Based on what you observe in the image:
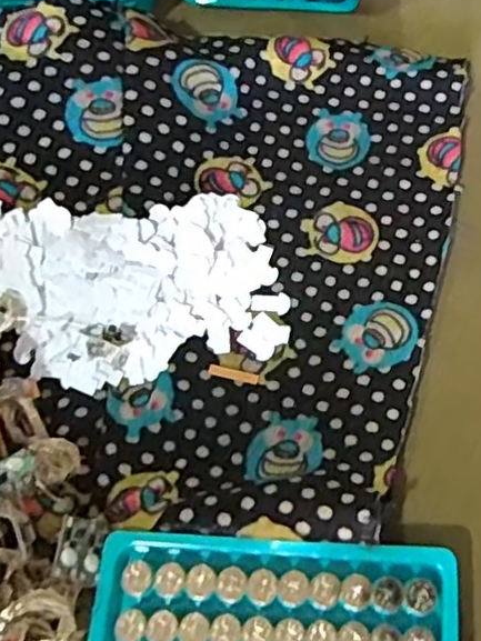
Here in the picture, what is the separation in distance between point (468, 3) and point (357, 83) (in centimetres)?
8.8

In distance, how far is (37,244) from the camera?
13.32 inches

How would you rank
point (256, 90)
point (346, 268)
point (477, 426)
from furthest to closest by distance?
1. point (256, 90)
2. point (346, 268)
3. point (477, 426)

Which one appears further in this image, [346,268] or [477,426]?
[346,268]

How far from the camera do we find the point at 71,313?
1.071 ft

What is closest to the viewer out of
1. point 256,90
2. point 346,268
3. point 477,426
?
point 477,426

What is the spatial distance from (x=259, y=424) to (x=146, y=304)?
73mm

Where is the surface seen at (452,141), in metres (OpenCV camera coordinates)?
(0.103, -0.087, 0.323)

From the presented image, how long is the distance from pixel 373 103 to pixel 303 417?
160mm

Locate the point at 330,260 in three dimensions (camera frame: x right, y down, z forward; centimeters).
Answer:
(4.2, -2.8, 31.9)

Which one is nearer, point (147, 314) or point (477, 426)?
point (477, 426)

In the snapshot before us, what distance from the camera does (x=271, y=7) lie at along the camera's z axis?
376 millimetres

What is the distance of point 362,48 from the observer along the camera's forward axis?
1.150ft

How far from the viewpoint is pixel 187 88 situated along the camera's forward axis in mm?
336

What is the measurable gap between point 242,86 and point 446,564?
239 mm

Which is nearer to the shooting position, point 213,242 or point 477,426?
point 477,426

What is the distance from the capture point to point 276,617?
0.871ft

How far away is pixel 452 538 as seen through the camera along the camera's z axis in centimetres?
27.5

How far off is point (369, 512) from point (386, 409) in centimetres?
4.7

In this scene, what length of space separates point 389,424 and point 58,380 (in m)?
0.145

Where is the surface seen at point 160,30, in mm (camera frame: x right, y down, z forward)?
(-39, -145, 350)

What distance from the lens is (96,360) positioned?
1.058 feet

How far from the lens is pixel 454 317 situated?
0.304 m
